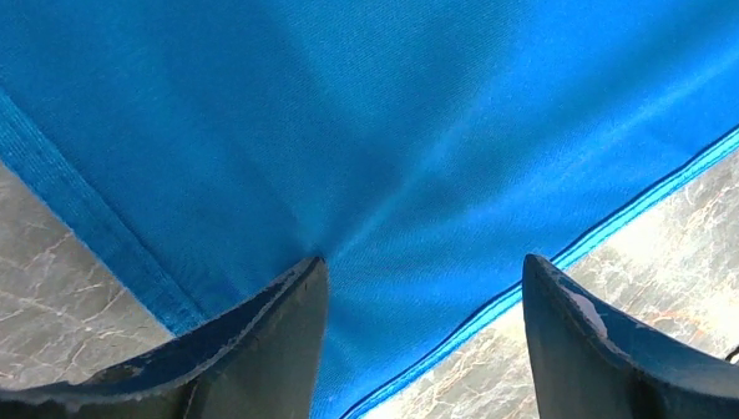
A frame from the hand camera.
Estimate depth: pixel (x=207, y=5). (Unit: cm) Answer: 11.5
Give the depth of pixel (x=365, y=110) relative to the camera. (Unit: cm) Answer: 13.9
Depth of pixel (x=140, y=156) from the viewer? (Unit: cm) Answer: 12.4
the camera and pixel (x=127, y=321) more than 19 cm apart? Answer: Nope.
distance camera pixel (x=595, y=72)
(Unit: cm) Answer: 15.8
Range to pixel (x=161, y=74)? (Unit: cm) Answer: 11.8
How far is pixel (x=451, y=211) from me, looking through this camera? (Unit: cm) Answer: 16.3
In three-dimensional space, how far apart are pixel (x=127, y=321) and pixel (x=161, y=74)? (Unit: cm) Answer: 6.3
